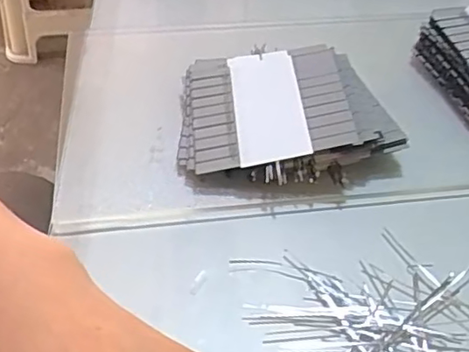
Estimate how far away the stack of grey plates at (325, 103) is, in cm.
30.9
